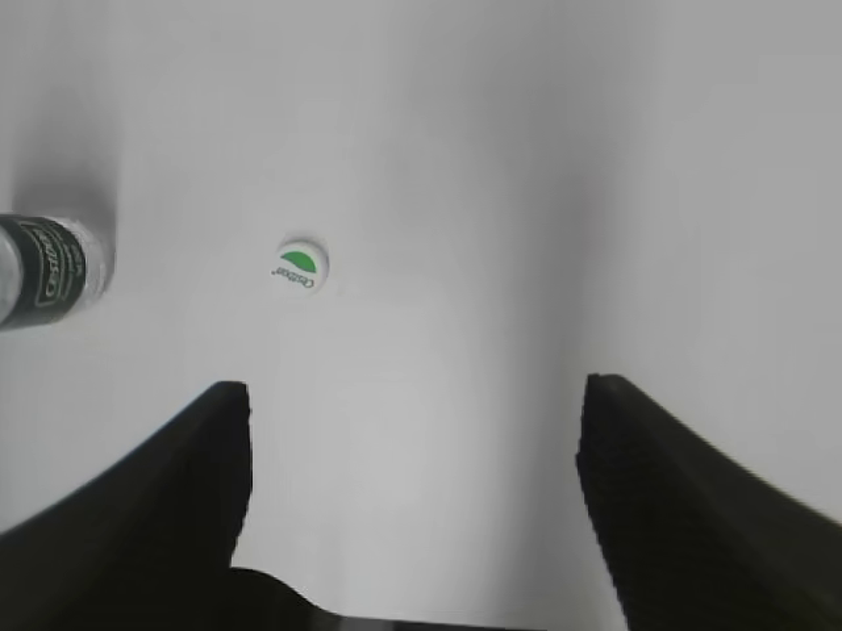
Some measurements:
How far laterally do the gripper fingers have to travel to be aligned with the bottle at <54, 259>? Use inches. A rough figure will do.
Close to 7in left.
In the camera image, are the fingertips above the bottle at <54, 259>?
No.
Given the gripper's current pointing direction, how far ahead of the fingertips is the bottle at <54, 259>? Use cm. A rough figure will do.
I'd say 19cm.
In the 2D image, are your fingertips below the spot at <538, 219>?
Yes.
